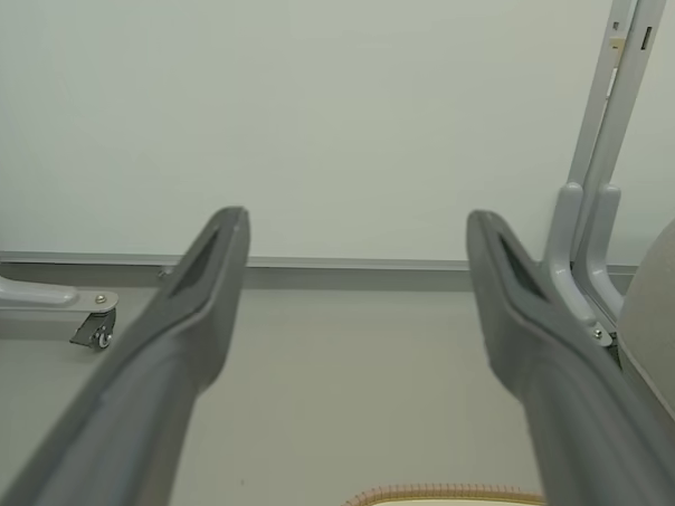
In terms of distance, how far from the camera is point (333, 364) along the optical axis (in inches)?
32.96

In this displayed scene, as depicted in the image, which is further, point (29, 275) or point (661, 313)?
point (29, 275)

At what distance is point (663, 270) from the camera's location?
66.6cm

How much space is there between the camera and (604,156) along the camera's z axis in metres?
0.877

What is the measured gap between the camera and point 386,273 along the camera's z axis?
1.009 metres

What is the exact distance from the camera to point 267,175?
2.802ft

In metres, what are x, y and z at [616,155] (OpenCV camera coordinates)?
(0.457, -0.159, 0.877)

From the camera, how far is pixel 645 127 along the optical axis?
0.856 metres

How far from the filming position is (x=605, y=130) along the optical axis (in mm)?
856

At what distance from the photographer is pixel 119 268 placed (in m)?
0.954

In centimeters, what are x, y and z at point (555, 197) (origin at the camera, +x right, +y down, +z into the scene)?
(36.8, -9.4, 91.2)

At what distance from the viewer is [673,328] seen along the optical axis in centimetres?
63.6

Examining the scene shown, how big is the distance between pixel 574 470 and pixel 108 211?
35.19 inches

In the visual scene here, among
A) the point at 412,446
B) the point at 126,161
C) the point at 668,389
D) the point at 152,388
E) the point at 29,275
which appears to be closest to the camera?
the point at 152,388

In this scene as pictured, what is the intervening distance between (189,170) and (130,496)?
2.673ft

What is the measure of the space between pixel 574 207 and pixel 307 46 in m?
0.514

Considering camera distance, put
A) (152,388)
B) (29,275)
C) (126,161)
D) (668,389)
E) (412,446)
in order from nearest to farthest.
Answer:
1. (152,388)
2. (668,389)
3. (412,446)
4. (126,161)
5. (29,275)

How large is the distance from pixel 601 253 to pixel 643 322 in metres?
0.278

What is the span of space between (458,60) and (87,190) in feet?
1.964

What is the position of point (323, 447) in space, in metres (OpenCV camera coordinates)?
(-0.017, 0.244, 0.715)

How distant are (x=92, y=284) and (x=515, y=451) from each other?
718 millimetres

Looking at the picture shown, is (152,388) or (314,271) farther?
(314,271)

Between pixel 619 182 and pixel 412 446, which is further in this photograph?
pixel 619 182
